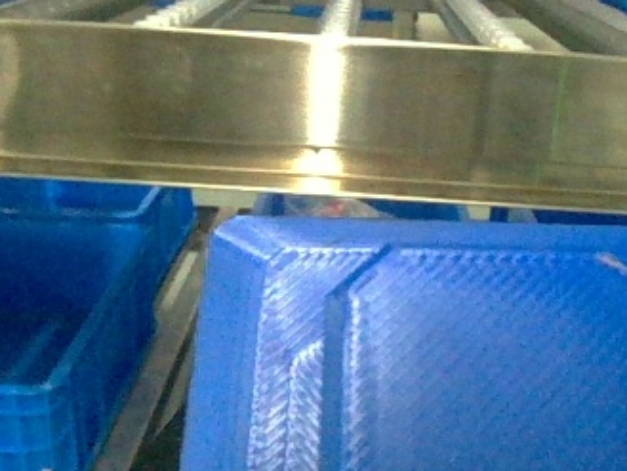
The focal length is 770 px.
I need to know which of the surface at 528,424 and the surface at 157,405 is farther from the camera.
The surface at 157,405
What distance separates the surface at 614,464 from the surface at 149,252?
43.1 in
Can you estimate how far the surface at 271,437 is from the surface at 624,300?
1.2 in
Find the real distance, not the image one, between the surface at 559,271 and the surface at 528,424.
0.5 in
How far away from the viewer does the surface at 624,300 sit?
2.5 in
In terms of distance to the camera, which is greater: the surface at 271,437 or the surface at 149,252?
The surface at 149,252
